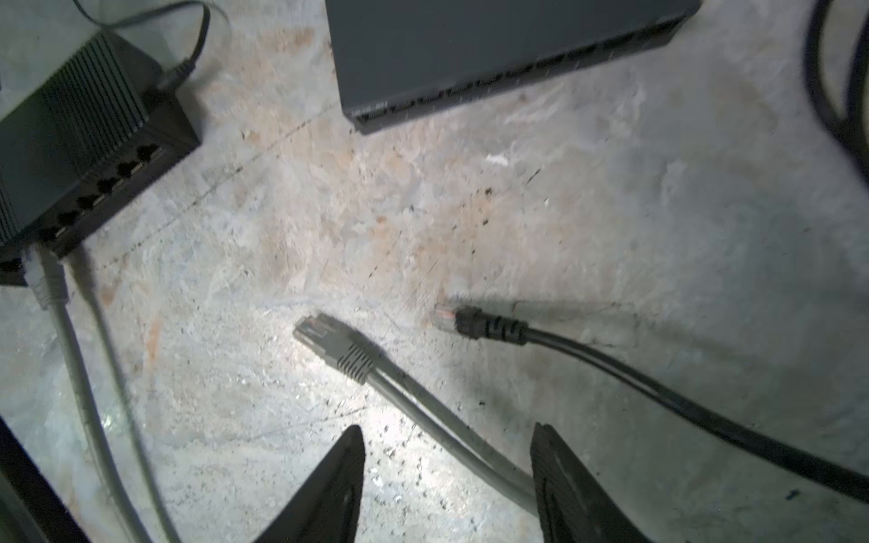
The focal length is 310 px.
What's the distance from my viewpoint to the port at (146, 151), in metres? Reply in plain English.
=> Maybe 0.169 metres.
left or right to line up w/ the port at (146, 151)? Reply in plain English.
=> left
